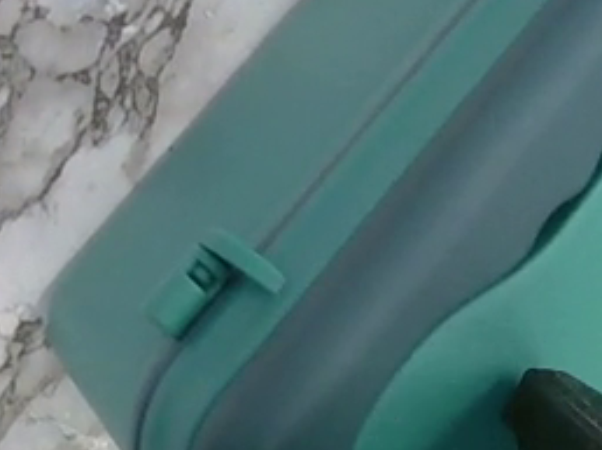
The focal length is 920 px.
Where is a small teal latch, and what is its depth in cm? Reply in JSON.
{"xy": [222, 257], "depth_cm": 14.4}
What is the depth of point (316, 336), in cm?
13.3
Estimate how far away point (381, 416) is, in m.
0.137
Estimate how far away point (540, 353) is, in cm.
14.7
